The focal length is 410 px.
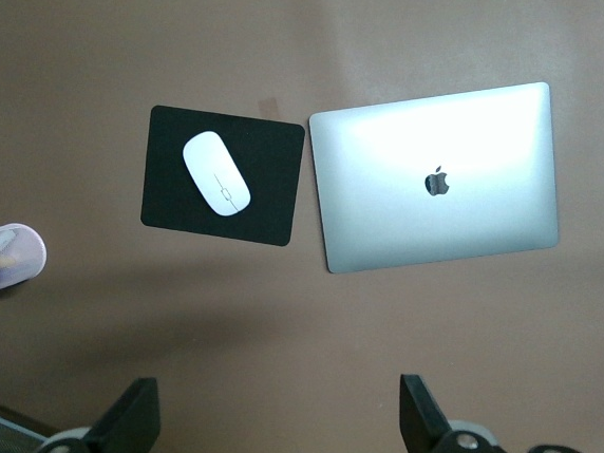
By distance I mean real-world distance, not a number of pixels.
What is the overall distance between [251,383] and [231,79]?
41.6 centimetres

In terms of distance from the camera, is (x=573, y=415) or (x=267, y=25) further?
(x=573, y=415)

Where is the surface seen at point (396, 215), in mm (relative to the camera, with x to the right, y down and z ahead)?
(123, -14, 533)

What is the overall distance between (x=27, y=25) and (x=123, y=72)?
138 mm

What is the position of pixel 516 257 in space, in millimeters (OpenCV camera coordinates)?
(284, 41, 535)

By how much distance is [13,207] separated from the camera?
56.8 centimetres

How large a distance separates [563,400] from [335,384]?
1.037ft

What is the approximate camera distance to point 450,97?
51.3 centimetres

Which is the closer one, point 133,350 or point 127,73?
point 127,73

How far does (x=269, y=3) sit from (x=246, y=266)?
34.0 cm

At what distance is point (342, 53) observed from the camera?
518 millimetres

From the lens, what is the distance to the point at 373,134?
1.713 ft

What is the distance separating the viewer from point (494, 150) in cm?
51.6

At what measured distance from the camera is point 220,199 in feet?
1.74

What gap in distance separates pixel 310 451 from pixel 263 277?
0.27m

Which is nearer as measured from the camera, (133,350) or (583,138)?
(583,138)

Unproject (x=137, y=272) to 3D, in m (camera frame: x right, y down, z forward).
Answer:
(-0.228, 0.065, 0.569)

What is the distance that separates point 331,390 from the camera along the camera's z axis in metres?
0.57

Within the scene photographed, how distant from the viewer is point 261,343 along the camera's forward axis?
0.57m

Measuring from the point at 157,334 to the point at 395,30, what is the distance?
516 millimetres

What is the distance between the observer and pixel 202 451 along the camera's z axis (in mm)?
594
